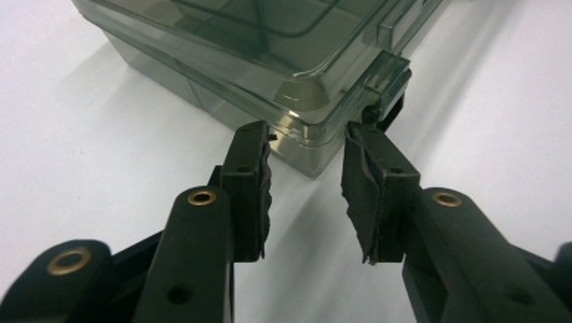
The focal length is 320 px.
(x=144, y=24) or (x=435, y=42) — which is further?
(x=435, y=42)

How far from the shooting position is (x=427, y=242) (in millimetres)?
66

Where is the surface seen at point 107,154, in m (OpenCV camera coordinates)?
(-0.084, -0.003, 0.149)

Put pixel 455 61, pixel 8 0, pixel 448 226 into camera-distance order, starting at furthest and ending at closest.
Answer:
pixel 8 0
pixel 455 61
pixel 448 226

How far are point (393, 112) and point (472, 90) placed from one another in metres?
0.044

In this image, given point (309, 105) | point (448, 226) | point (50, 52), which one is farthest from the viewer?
point (50, 52)

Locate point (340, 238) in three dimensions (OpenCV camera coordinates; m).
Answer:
(0.021, 0.029, 0.121)

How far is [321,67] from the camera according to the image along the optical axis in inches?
3.89

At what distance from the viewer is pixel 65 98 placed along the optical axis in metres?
0.168

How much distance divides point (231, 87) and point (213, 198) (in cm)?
5.7

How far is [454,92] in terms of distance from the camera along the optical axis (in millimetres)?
149

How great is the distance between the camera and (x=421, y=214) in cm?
7.1

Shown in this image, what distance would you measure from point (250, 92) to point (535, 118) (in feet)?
0.410

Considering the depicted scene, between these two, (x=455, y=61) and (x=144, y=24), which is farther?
(x=455, y=61)

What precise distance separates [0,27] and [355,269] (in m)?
0.255

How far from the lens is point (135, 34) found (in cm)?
13.1

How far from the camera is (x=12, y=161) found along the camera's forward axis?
15.1cm

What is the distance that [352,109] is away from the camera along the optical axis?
0.110 metres

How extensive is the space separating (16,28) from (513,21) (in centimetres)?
29.1

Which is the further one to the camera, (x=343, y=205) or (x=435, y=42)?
(x=435, y=42)

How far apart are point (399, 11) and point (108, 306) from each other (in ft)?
0.404

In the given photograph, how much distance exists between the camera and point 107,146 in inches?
5.94

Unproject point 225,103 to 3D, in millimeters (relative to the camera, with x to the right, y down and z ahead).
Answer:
(-24, -23, 127)
